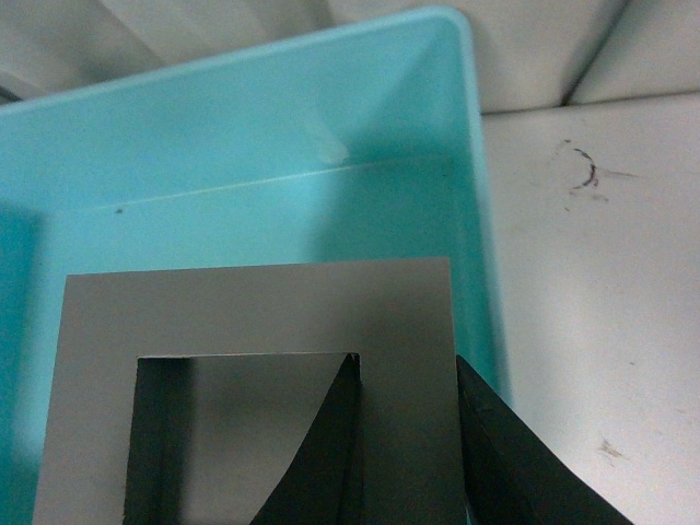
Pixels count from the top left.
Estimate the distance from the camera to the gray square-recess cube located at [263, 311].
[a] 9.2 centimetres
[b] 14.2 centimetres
a
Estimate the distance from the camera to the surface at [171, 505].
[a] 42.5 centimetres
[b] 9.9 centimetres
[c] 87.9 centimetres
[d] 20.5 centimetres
b
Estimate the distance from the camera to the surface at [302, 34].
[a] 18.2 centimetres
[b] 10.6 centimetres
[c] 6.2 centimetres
a
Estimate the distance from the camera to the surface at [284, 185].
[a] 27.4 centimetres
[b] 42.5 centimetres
a
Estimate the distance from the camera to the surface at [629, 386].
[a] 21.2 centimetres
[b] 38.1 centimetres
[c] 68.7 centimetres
a
